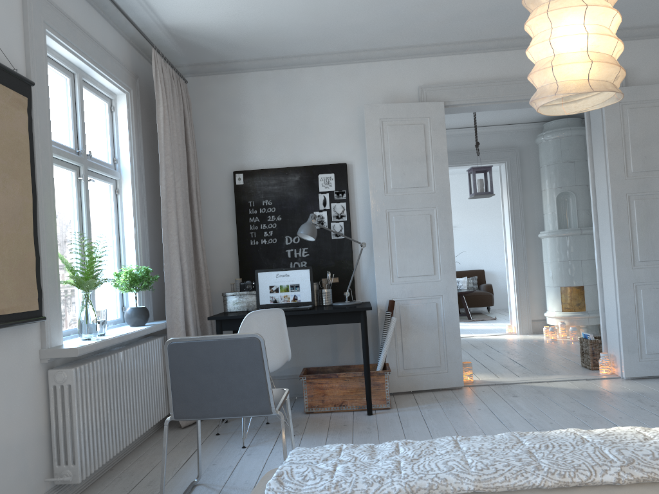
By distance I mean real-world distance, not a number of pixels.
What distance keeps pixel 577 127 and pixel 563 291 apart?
204cm

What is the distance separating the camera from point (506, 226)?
785cm

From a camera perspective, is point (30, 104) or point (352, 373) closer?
point (30, 104)

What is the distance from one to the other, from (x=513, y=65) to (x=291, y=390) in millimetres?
3260

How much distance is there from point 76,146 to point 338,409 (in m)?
2.47

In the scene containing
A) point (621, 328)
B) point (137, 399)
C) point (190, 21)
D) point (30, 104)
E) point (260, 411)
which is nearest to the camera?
point (260, 411)

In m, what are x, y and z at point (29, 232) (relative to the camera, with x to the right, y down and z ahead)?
(-1.37, -0.11, 2.61)

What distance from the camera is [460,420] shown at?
3.72 meters

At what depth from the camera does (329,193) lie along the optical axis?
4716mm

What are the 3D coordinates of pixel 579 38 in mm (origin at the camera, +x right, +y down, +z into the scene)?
(871, -764, 1988)

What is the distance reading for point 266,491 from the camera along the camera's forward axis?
1.21 meters

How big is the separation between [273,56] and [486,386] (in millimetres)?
3225

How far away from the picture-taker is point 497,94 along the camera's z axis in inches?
184

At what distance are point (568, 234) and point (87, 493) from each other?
6.07 metres

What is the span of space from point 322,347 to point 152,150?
207cm

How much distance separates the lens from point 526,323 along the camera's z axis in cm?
760

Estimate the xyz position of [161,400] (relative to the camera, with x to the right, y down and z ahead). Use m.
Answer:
(-1.13, 0.97, 3.86)

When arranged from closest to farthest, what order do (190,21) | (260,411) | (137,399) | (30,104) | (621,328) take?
(260,411) → (30,104) → (137,399) → (190,21) → (621,328)

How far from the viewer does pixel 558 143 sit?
282 inches

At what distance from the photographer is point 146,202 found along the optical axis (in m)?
4.14

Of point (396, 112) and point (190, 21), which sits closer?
point (190, 21)

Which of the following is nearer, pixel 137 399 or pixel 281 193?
pixel 137 399

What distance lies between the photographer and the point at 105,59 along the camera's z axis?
3.61 m
